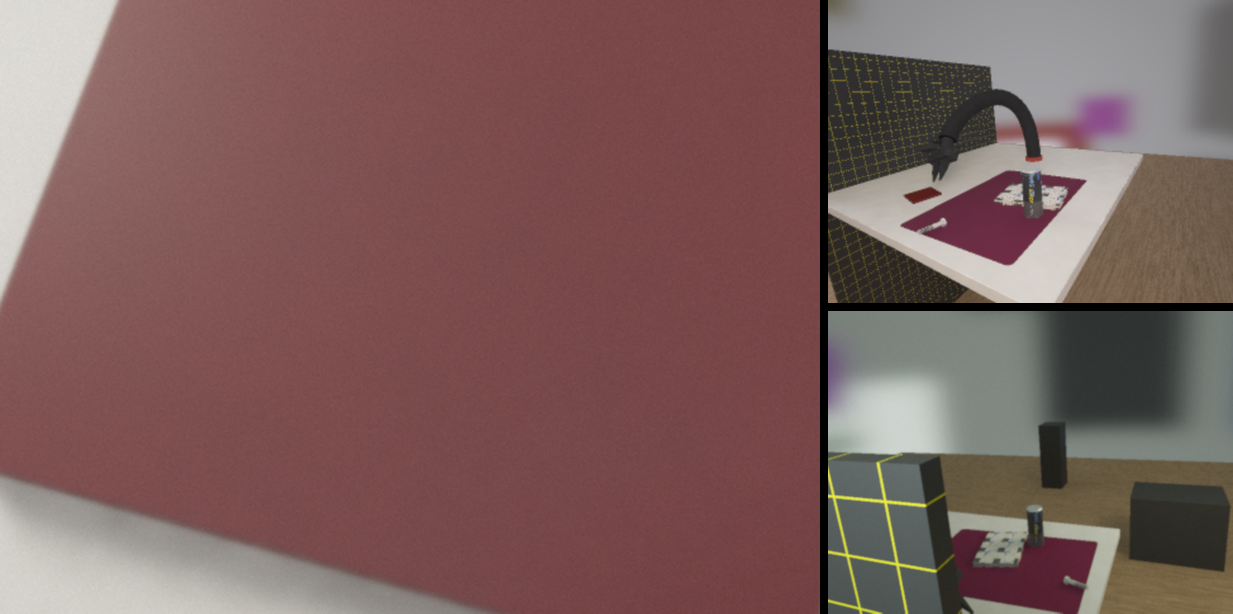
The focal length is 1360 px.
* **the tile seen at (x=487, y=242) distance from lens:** 14.9 centimetres
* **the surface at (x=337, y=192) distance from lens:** 15.5 centimetres
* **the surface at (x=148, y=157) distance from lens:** 16.3 centimetres
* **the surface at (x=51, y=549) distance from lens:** 15.6 centimetres
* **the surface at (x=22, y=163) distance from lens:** 17.6 centimetres
